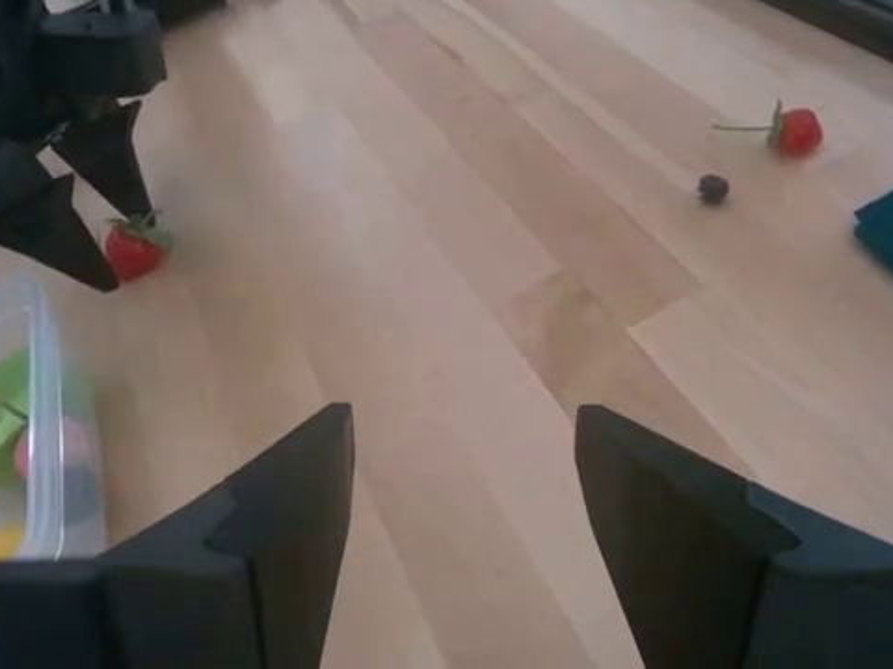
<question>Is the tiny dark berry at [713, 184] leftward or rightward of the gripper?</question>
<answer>right</answer>
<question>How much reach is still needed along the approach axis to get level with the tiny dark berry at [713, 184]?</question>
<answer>approximately 9.0 in</answer>
